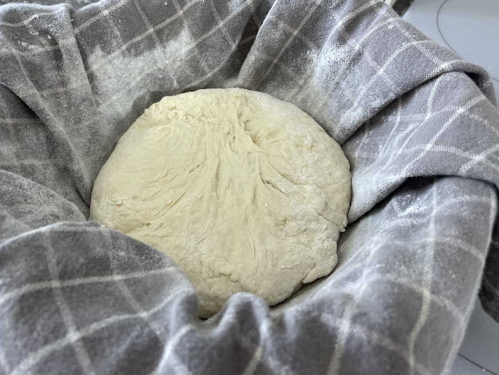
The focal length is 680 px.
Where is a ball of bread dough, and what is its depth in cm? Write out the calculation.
Position in the image: (230, 192)
Endpoints: (110, 158), (345, 223)
Span in pixels = √((345 - 110)² + (223 - 158)²) = 244 px
Physical span ≈ 16.5 cm
Depth = focal length × physical span / span in pixels = 680 × 16.5 / 244 = 46.0 cm
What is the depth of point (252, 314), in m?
0.335
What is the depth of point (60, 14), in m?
0.463
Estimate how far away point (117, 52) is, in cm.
48.5
